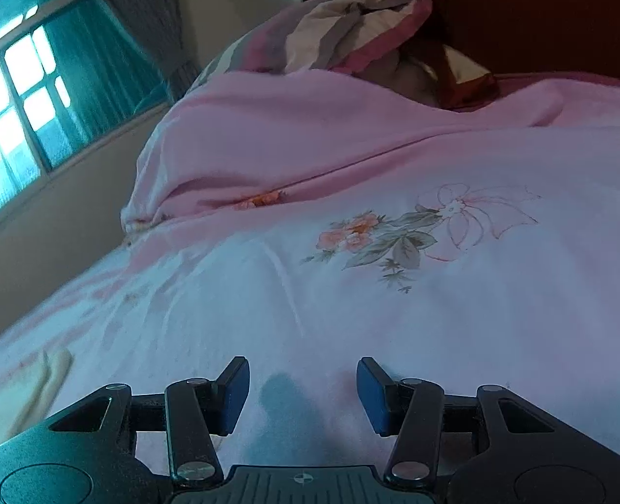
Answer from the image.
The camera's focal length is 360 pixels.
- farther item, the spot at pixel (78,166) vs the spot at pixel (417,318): spot at pixel (78,166)
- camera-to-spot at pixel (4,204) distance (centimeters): 130.4
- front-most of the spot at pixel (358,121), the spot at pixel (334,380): spot at pixel (334,380)
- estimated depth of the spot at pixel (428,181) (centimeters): 32.2
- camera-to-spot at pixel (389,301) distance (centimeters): 19.7
